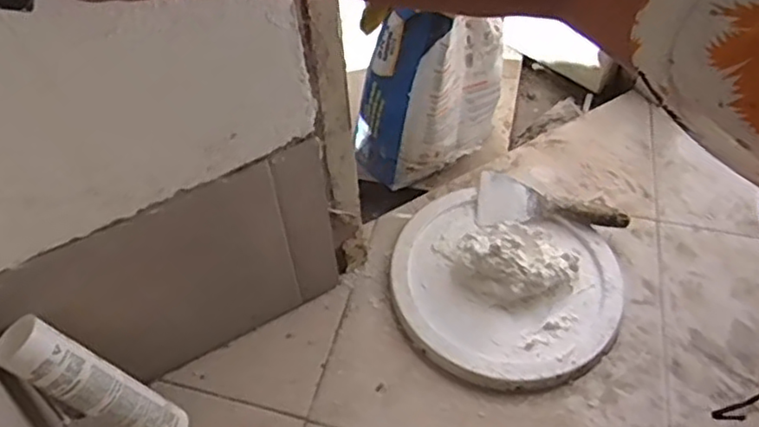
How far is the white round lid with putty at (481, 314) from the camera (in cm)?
87.5
